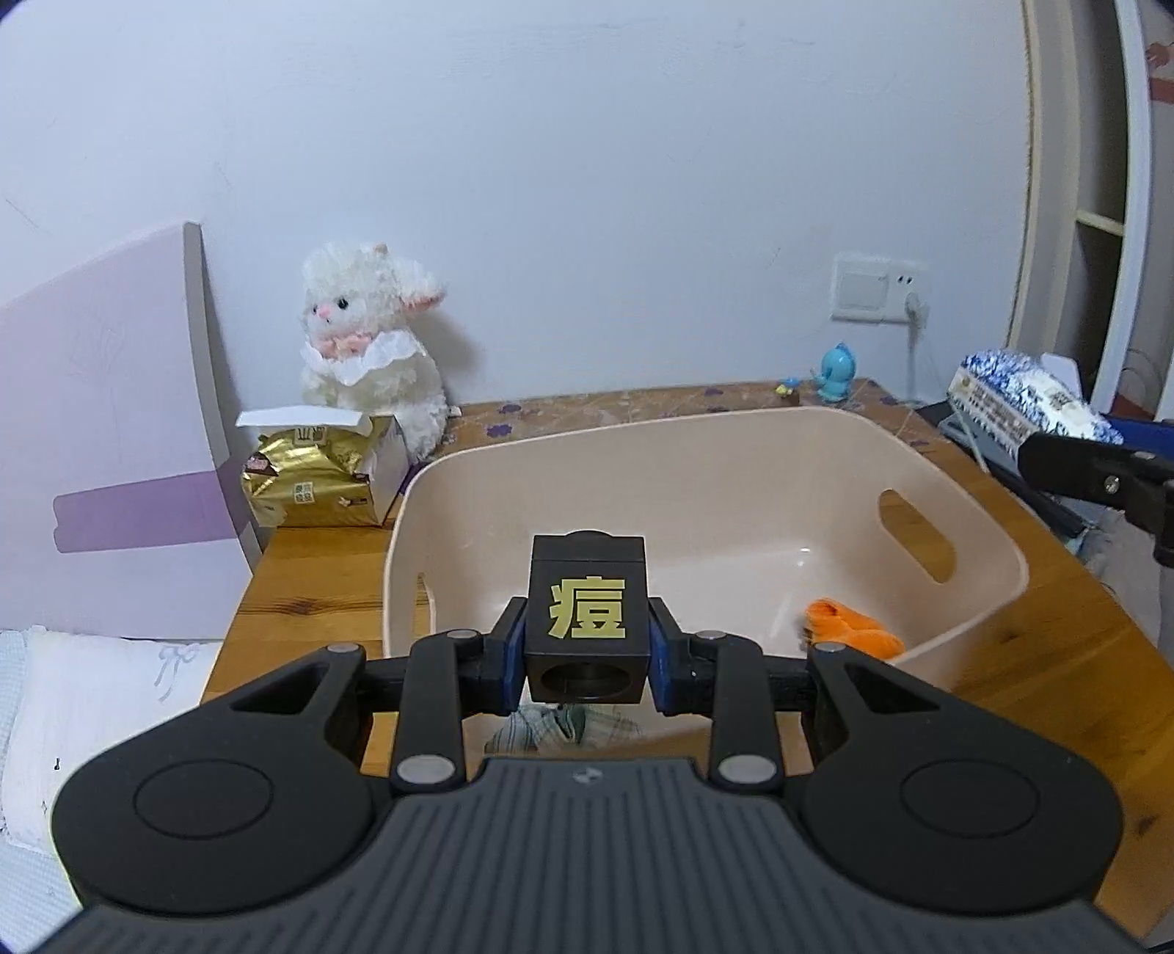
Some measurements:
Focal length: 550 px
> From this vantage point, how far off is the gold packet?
17.2 inches
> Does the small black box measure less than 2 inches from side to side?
yes
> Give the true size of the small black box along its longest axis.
1.8 inches
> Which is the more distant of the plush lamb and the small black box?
the plush lamb
